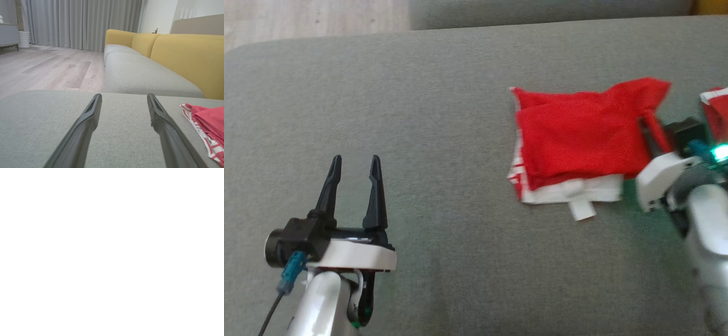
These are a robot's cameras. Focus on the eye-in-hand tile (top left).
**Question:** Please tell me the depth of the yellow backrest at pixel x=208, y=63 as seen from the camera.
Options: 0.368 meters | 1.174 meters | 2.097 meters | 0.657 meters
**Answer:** 0.657 meters

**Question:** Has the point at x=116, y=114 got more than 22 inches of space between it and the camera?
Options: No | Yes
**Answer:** No

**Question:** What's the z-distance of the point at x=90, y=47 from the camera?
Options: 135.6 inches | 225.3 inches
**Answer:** 135.6 inches

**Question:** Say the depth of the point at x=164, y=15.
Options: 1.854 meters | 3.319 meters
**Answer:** 1.854 meters

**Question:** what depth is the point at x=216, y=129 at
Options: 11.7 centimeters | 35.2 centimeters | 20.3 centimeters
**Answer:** 20.3 centimeters

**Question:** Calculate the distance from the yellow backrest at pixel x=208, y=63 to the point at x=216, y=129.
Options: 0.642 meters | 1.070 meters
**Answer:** 0.642 meters

